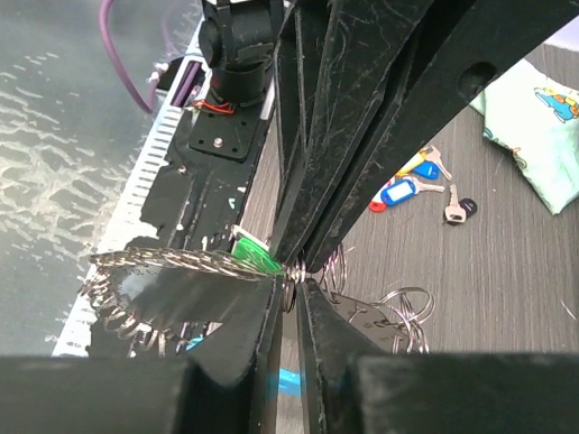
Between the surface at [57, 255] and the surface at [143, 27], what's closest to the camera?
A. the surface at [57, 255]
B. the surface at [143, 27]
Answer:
A
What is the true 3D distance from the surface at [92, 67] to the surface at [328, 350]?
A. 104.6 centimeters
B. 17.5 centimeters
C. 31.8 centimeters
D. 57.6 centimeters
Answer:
D
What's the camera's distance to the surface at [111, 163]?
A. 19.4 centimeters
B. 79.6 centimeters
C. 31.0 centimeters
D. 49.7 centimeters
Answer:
D
